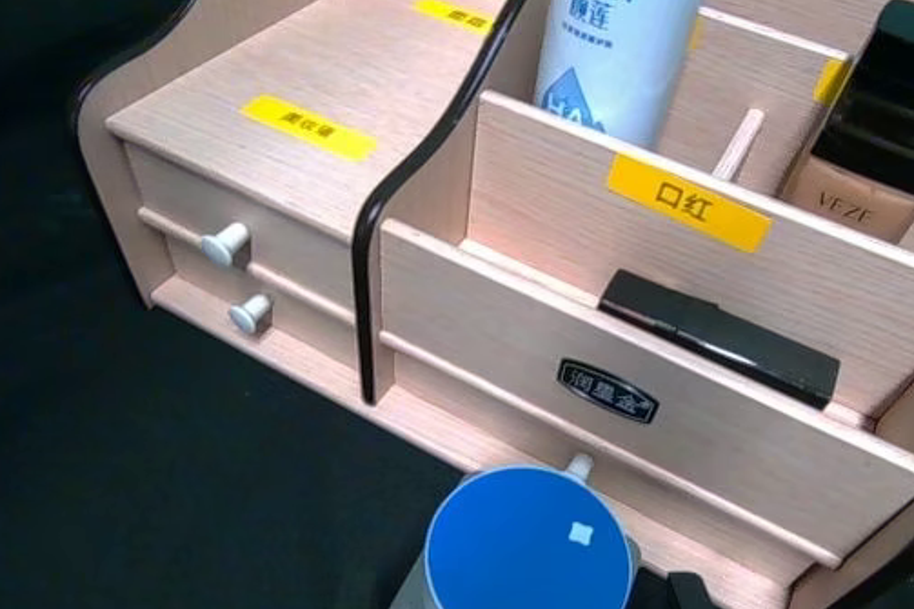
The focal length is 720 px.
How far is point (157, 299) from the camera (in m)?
0.29
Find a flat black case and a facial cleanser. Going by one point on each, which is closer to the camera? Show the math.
Flat black case: at (720, 339), depth: about 22.6 cm
Facial cleanser: at (620, 26), depth: about 19.9 cm
Comparison: 19.9 < 22.6
Closer to the camera: facial cleanser
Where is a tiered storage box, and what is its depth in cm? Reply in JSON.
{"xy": [349, 69], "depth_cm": 27.0}
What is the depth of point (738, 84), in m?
0.24
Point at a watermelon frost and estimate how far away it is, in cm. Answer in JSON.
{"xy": [520, 593], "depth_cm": 17.8}
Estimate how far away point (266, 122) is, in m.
0.24
